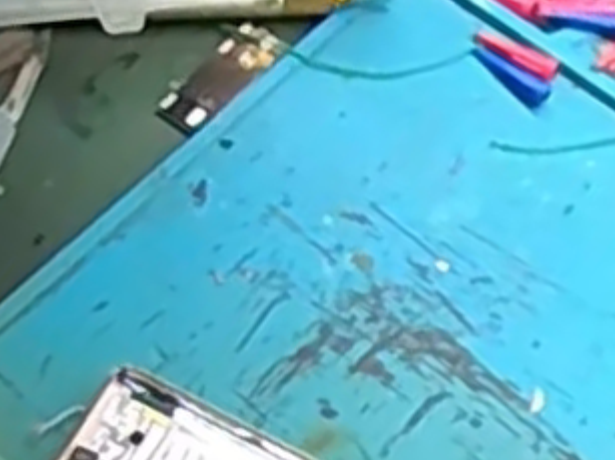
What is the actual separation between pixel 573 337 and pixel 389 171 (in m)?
0.07

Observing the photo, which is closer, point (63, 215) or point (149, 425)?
point (149, 425)

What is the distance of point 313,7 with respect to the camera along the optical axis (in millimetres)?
422

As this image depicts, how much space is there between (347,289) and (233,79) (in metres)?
0.08

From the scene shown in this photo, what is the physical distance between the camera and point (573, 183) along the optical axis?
0.39 meters

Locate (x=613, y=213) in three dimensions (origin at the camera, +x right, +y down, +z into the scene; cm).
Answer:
(8.8, -0.5, 39.1)

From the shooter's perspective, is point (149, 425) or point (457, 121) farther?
point (457, 121)

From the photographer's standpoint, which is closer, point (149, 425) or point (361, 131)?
point (149, 425)

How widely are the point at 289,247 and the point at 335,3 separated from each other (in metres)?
0.09

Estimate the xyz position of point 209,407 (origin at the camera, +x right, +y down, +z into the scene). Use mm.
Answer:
(-26, 46, 348)

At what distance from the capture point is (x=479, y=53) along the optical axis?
416 mm

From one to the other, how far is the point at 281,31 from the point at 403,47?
38 millimetres

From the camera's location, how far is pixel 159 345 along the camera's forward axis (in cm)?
35.9

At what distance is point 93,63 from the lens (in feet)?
1.33

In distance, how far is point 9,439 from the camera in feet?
1.12

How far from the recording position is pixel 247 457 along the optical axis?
1.106 feet

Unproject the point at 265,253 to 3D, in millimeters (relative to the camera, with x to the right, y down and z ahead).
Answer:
(-12, 7, 376)

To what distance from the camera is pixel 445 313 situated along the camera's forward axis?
37.1 cm

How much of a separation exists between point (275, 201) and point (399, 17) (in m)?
0.08

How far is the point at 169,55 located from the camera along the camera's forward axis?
41.0 centimetres

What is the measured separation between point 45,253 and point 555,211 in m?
0.15
